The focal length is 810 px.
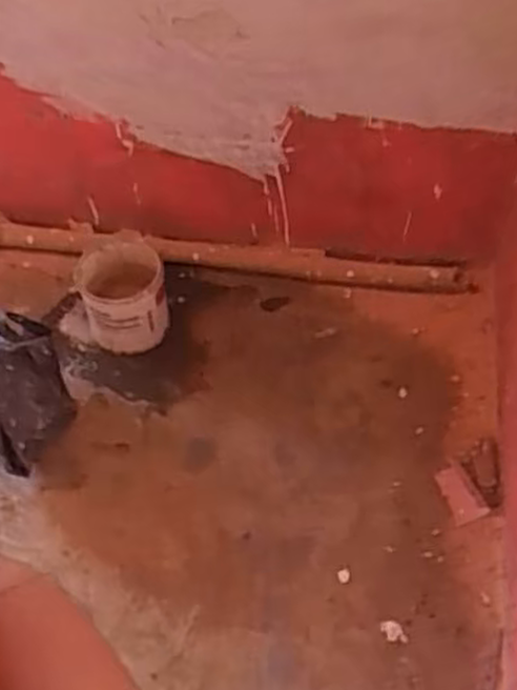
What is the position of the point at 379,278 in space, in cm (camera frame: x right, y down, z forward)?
(27.9, -15.5, 184.3)

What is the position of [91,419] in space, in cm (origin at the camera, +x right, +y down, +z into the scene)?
(-33.3, 14.7, 162.8)

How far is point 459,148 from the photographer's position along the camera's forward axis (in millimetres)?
1625

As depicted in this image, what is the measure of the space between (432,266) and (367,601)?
775 millimetres

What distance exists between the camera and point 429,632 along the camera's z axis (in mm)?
1413

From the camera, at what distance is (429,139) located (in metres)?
1.62

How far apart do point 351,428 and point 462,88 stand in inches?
28.37

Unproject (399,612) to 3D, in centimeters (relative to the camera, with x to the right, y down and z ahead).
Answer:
(24.9, 46.9, 143.0)

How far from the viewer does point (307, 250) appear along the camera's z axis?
6.074 ft

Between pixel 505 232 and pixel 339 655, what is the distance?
953mm

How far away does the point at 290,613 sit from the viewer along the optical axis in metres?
1.44

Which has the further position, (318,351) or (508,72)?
(318,351)

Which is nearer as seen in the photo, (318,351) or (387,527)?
(387,527)

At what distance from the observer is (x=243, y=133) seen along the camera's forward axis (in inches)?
63.91

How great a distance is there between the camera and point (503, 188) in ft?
5.50

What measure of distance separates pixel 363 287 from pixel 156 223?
497 mm

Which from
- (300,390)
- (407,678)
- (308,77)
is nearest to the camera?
(407,678)

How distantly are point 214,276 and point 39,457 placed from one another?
1.798 ft

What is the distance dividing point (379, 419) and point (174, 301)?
53.1 cm

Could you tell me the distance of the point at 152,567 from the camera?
1.49 meters

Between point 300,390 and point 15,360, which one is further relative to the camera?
point 300,390

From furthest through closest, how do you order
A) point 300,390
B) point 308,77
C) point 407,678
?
point 300,390 > point 308,77 > point 407,678

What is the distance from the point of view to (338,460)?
5.276ft
